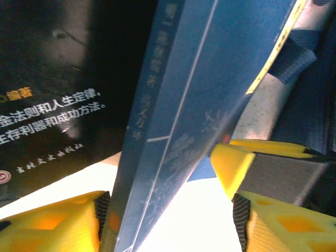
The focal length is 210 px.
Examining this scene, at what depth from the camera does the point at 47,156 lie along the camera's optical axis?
86 millimetres

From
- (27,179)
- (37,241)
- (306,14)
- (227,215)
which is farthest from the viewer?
(227,215)

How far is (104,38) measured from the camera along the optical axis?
0.076 m

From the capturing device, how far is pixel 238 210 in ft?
0.283

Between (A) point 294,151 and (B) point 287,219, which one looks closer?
(B) point 287,219

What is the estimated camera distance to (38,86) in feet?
0.234

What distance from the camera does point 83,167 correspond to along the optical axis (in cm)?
9.9

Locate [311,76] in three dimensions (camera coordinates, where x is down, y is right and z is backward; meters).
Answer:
(-0.044, 0.129, -0.182)

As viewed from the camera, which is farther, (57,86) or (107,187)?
(107,187)

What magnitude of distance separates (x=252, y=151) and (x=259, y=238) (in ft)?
0.217

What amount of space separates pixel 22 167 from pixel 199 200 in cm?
15.9

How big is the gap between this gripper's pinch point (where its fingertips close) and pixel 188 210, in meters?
0.116

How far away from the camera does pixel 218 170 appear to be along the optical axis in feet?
0.468

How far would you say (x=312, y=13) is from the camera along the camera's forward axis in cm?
16.9

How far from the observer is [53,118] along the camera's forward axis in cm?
7.9

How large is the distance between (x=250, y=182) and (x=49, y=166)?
110mm

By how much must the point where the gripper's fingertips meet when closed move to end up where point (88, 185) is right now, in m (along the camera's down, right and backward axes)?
(-0.002, -0.045, -0.019)

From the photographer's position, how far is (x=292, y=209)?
0.070 meters

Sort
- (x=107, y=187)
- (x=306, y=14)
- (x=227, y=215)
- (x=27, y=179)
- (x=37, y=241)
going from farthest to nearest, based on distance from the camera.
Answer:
(x=227, y=215), (x=306, y=14), (x=107, y=187), (x=27, y=179), (x=37, y=241)

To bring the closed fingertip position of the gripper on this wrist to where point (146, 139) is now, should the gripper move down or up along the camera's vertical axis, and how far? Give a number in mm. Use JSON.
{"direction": "up", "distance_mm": 31}

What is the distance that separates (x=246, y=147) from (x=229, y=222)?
0.578 feet

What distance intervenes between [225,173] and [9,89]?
0.122 metres

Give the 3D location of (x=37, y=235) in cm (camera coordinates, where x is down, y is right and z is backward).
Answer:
(3.1, -3.7, -5.8)

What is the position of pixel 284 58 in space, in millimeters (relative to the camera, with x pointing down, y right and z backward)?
(-47, 82, -143)

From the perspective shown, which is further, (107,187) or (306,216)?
(107,187)

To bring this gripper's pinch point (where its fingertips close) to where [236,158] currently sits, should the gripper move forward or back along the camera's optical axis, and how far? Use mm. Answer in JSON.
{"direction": "forward", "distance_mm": 36}

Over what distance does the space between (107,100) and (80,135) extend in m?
0.019
